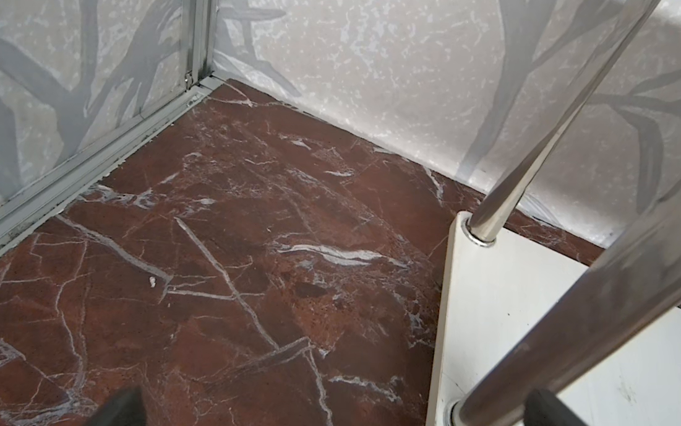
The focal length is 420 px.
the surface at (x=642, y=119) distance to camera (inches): 18.0
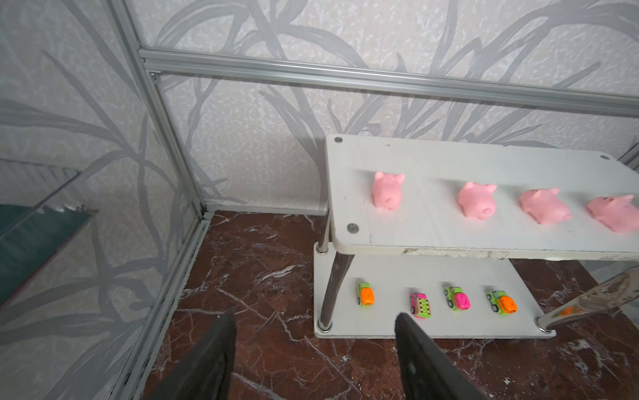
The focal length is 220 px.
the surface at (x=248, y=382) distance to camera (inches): 16.5
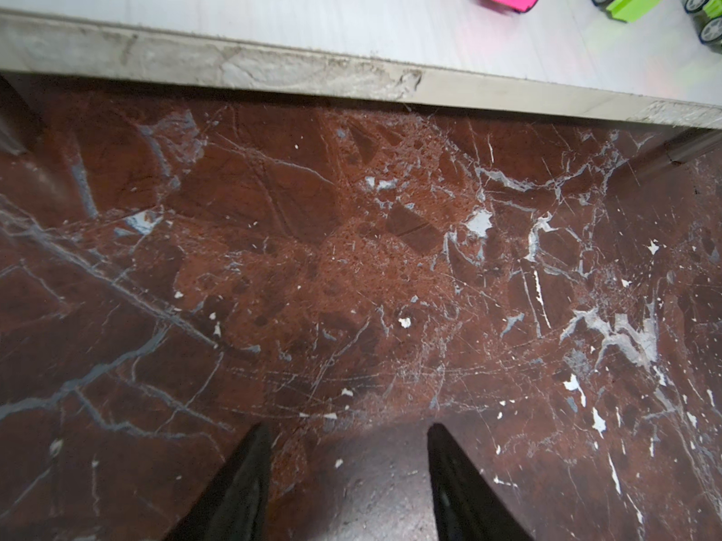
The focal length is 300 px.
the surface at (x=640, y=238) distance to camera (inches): 9.1
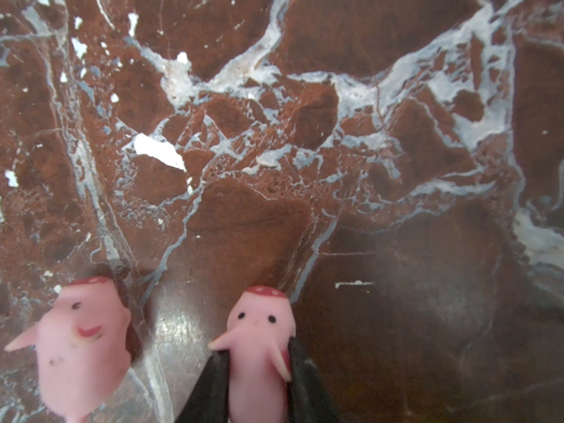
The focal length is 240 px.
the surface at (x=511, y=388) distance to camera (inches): 4.5
